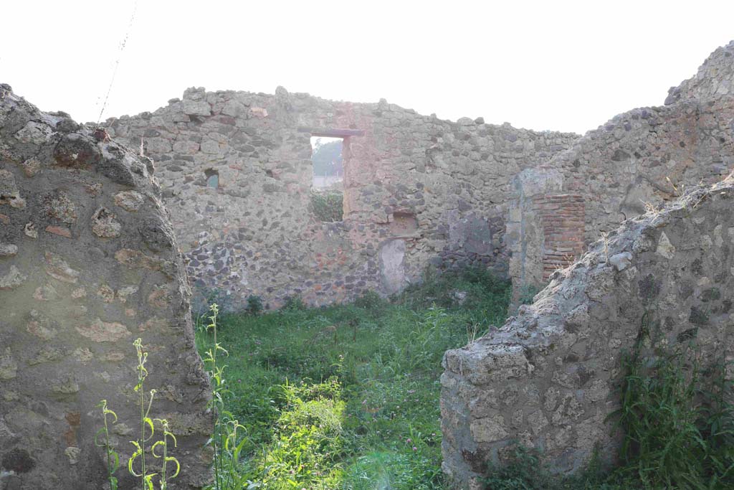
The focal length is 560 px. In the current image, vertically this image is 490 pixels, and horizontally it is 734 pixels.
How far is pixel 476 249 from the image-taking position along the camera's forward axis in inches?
419

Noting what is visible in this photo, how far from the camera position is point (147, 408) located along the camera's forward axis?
8.77ft

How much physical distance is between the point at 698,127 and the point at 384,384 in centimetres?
645

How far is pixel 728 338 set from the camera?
11.6ft

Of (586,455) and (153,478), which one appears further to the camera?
(586,455)

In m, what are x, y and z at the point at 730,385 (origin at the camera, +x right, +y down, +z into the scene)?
(2.23, 0.86, 3.45)

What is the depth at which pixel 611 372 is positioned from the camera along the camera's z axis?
3.29 meters

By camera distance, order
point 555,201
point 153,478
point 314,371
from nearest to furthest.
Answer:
point 153,478 < point 314,371 < point 555,201

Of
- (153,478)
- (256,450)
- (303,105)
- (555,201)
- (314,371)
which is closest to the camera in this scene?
(153,478)

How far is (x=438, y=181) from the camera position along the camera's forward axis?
10398mm

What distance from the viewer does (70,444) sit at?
99.9 inches

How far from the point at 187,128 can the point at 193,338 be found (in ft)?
21.7

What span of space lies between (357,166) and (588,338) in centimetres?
694

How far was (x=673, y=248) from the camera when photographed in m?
3.42

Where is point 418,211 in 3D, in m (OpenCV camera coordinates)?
(0.95, -0.61, 10.20)

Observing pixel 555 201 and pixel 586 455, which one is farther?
pixel 555 201

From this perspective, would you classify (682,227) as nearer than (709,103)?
Yes

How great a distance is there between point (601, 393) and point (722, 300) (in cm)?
105

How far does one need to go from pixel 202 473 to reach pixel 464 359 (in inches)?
59.1

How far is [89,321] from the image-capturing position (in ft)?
8.39

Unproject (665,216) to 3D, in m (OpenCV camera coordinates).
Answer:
(1.80, -0.17, 3.39)

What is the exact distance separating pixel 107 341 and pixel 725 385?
3.52 metres

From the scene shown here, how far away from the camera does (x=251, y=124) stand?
29.4ft
